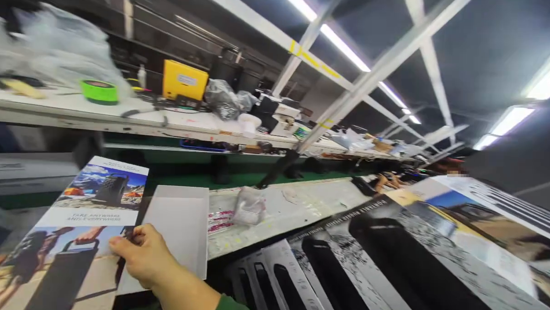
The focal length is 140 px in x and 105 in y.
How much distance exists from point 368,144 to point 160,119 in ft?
4.223

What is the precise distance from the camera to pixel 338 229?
377mm

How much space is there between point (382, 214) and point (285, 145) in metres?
0.411

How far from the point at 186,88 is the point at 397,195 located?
0.687 m

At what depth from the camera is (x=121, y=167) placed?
307mm

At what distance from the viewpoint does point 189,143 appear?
3.075ft

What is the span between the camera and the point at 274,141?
58.4cm

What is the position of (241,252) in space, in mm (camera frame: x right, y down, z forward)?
(-171, 659, 700)

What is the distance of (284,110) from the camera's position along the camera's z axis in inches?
22.92

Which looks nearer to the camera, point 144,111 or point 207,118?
point 144,111

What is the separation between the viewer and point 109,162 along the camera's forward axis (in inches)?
11.73

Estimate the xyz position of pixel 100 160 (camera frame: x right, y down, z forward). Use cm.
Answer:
(-43.1, 1.7, 28.3)

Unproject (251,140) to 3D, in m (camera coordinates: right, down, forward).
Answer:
(-0.089, -0.074, 0.541)

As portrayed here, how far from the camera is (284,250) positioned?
0.505 metres

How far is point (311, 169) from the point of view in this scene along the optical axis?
1.570 metres

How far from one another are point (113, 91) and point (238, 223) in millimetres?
715

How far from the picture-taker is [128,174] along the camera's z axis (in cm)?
30.1

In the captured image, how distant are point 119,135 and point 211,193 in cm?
81.8

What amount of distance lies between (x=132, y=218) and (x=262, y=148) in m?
0.475
